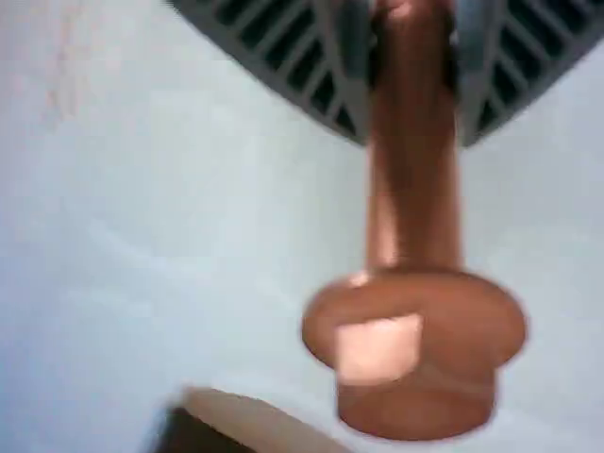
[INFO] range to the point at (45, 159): 22.8cm
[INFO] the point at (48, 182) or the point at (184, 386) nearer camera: the point at (48, 182)
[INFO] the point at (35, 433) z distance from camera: 25.0cm
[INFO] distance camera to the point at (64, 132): 22.7cm
